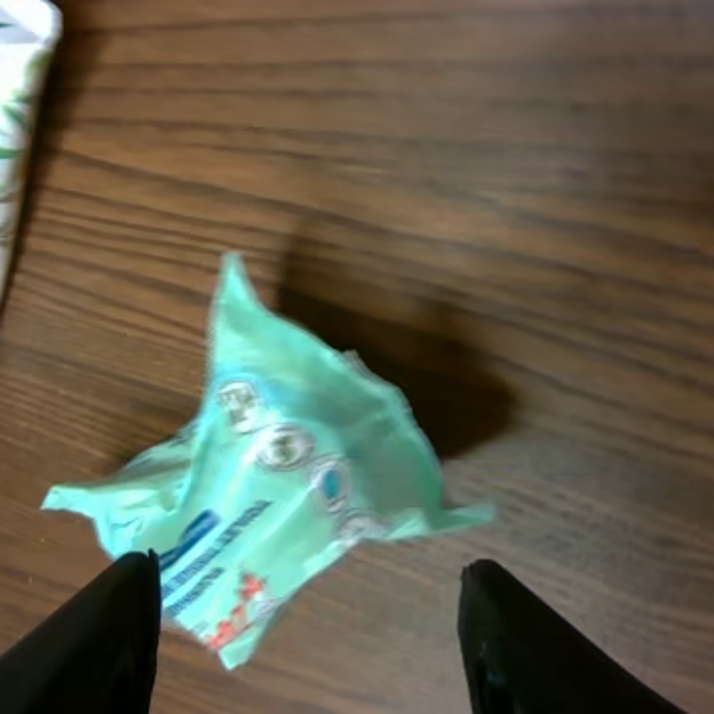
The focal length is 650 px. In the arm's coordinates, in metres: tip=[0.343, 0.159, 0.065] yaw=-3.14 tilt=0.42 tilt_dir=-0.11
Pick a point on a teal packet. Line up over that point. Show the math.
Teal packet: pixel (298, 475)
Going straight down, the gripper lands at: (398, 451)
Gap right in the picture ≈ -0.016 m
Gap up in the picture ≈ -0.002 m
Picture right, in the arm's axes = (cos(yaw), sin(yaw)) = (cos(-3.14), sin(-3.14)) = (-1.000, -0.002)
Picture up, in the arm's axes = (-sin(yaw), cos(yaw)) = (0.002, -1.000)
Move = gap right × picture right + gap up × picture up = -0.016 × (-1.000, -0.002) + (-0.002) × (0.002, -1.000) = (0.016, 0.002) m
Goal = tip + move = (0.343, 0.159) + (0.016, 0.002) = (0.359, 0.161) m
Distance to move = √(0.016² + 0.002²) = 0.016 m
Lined up already (within 0.02 m)? 0.016 < 0.02, so yes
